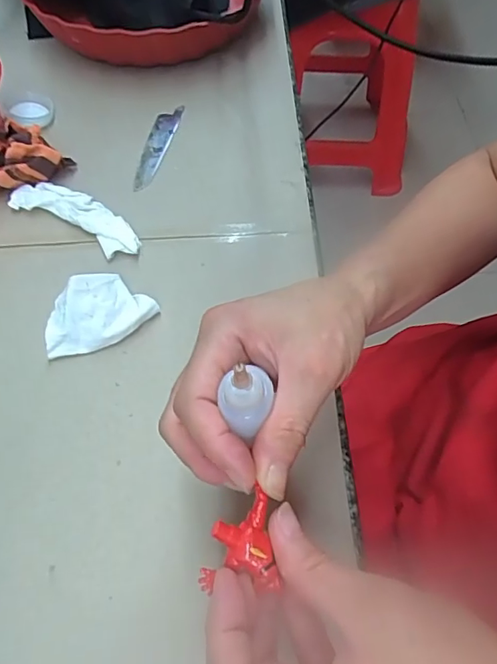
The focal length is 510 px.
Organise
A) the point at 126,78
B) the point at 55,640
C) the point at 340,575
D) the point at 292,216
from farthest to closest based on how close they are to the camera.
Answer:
the point at 126,78, the point at 292,216, the point at 55,640, the point at 340,575

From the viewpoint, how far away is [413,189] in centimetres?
137.6

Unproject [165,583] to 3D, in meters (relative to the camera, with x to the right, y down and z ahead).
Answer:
(-0.045, 0.137, 0.280)

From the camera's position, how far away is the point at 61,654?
0.266 m

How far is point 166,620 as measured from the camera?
0.894 ft

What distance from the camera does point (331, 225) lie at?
1.345m

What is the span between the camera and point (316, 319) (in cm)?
22.9

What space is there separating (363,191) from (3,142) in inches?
43.87

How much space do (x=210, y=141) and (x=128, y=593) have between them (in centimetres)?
35.7

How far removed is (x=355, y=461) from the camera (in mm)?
394

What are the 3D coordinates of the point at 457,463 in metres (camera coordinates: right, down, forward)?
(0.152, 0.096, 0.370)

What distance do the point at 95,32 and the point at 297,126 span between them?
7.60 inches

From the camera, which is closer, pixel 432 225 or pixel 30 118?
pixel 432 225

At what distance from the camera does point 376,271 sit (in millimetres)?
269

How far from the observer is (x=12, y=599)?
0.910 ft

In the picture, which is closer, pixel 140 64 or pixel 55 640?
pixel 55 640

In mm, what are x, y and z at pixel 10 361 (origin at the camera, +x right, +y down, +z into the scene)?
(-162, 20, 354)

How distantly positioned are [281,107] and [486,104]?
1.120 m

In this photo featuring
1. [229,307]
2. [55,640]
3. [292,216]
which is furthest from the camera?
[292,216]

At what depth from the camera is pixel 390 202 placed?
1369 millimetres

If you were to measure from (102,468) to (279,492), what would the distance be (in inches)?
5.59

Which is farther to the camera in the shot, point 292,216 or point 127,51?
point 127,51

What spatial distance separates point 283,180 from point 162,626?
0.330m
